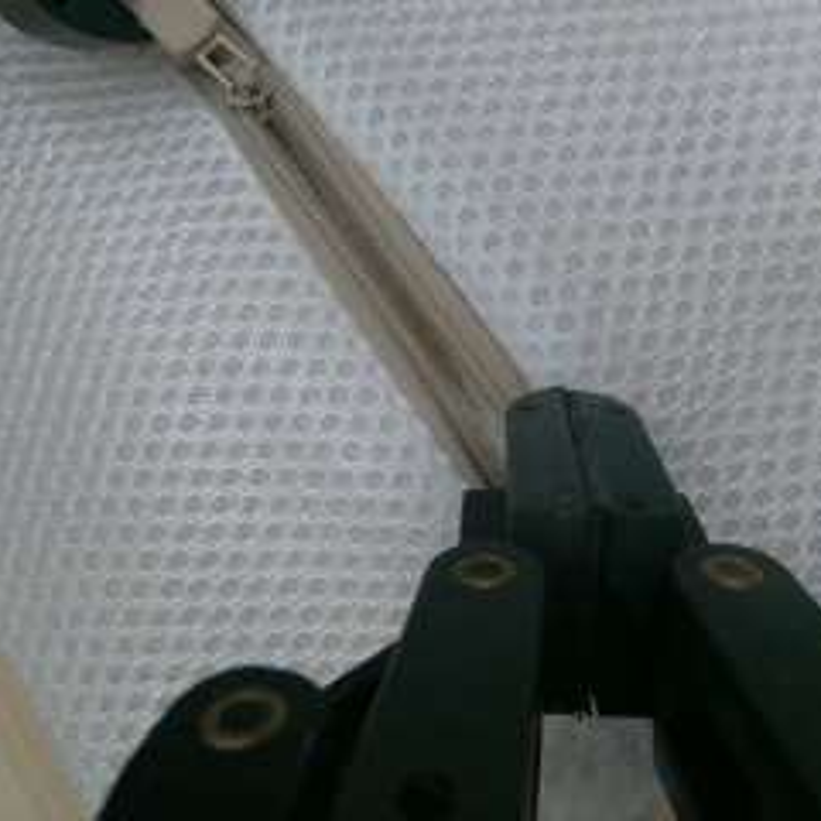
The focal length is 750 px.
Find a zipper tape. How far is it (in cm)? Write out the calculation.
Location: (378, 289)
Edge pixels: (308, 246), (381, 195)
Span in the image = sqrt((381 - 308)^2 + (246 - 195)^2) = 89 px
Physical span: about 1.5 cm
Distance from the camera = focal length * physical span / span in the image = 750 * 1.5 / 89 = 12.6 cm
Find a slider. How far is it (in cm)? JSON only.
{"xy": [224, 63], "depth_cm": 12.6}
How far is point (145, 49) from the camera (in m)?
0.131
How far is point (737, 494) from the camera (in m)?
0.097
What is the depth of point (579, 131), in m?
0.120
